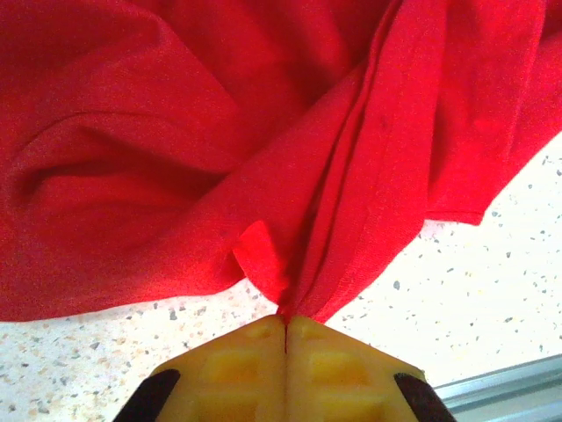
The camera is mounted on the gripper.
Would you say pixel [436, 40] sits under 7.6 cm away from the camera? True or false?
Answer:
False.
the depth at pixel [270, 42]? Report lengths in cm. Leave out the unit.
Answer:
11.7
How far is pixel [168, 270] from where the picture was taken? Report lengths in cm. Leave out the unit.
Answer:
10.9
